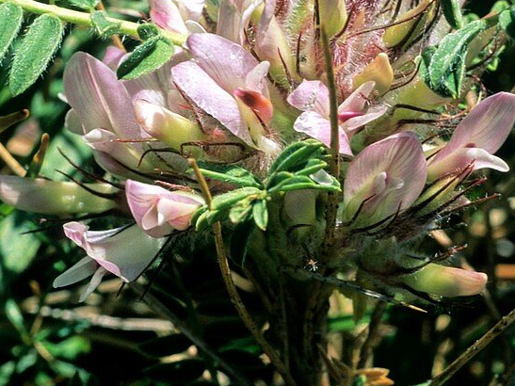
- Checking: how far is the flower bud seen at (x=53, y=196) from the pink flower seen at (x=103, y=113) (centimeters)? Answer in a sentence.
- Going straight from the flower bud seen at (x=53, y=196) to the pink flower seen at (x=103, y=113) covers 1.7 centimeters.
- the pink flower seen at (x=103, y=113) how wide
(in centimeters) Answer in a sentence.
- The width of the pink flower seen at (x=103, y=113) is 1.0 centimeters.
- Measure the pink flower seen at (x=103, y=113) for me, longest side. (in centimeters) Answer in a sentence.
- At its longest, the pink flower seen at (x=103, y=113) measures roughly 1.9 centimeters.
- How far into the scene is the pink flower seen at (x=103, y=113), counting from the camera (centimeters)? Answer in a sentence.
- The pink flower seen at (x=103, y=113) is at a depth of 23.6 centimeters.
